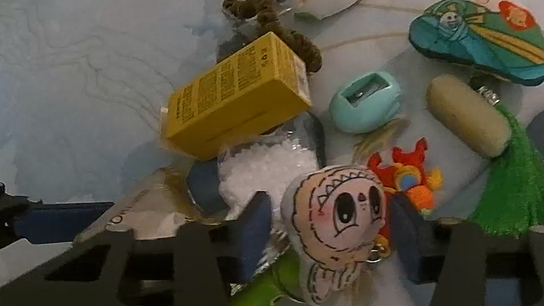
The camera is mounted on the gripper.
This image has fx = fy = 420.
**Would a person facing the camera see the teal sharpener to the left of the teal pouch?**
no

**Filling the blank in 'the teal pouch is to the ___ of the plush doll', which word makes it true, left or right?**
right

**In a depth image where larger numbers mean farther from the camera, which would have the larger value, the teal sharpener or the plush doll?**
the teal sharpener

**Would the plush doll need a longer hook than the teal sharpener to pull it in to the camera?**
no

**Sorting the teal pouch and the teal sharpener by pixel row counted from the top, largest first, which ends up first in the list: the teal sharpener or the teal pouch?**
the teal sharpener

